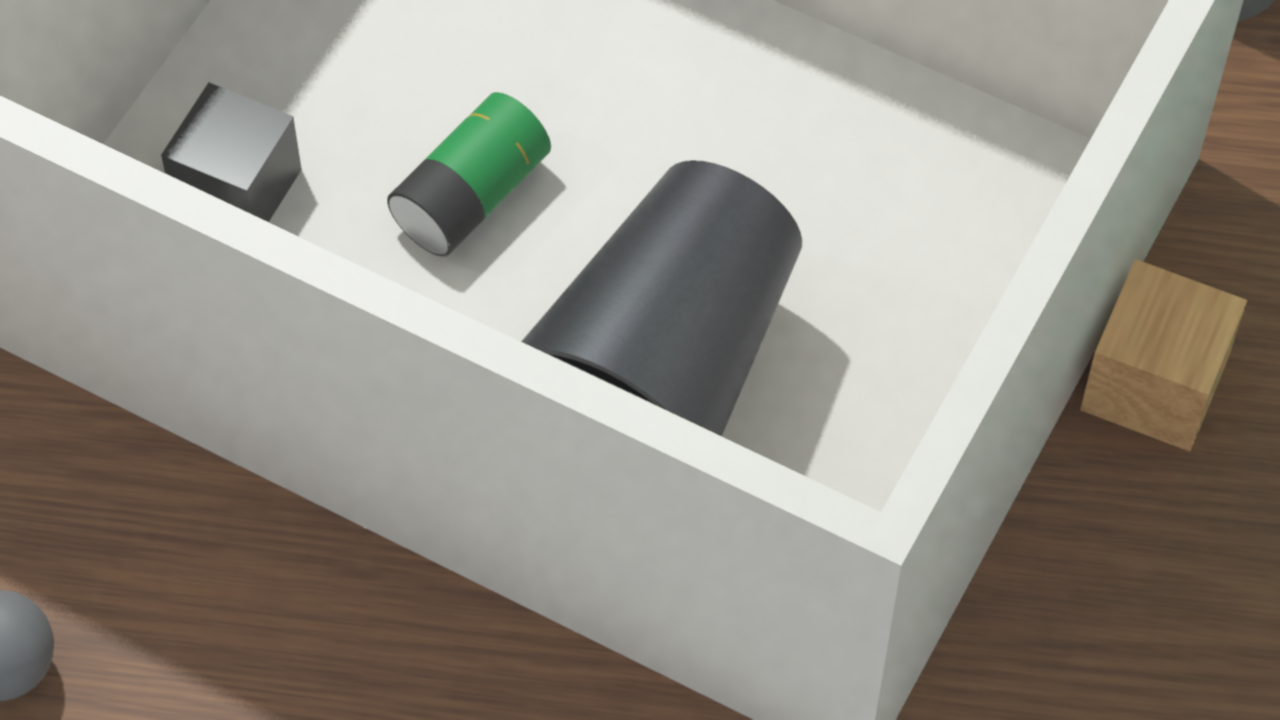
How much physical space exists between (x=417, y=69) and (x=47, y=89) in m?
0.159

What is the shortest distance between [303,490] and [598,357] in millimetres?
137

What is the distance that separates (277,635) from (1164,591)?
0.327 meters

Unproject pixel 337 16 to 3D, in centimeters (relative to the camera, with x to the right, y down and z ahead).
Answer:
(-12.3, -14.0, 131.8)

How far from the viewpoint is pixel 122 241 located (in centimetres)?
110.7

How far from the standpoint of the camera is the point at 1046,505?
121.2 centimetres

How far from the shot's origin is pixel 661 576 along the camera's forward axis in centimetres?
110.8

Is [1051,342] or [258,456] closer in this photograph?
[1051,342]

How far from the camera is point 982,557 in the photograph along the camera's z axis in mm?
1199

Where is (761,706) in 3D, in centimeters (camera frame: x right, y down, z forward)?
(4.3, 12.4, 115.5)

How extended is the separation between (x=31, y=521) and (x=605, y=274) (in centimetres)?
23.6

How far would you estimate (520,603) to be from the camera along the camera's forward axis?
46.85 inches

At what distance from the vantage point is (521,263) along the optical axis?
126.0 cm

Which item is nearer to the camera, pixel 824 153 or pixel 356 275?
pixel 356 275

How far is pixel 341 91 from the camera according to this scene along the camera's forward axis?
1.300 metres

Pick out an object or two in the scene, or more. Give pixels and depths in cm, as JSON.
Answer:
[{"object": "block", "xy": [235, 151], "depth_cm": 124.1}, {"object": "cube", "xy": [1162, 354], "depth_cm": 119.4}]

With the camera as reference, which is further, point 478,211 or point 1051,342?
point 478,211

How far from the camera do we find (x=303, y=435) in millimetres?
1165
